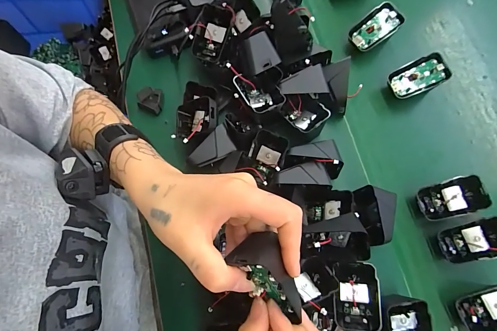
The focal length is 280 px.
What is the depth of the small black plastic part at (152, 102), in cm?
41.2
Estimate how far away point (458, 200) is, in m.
0.328
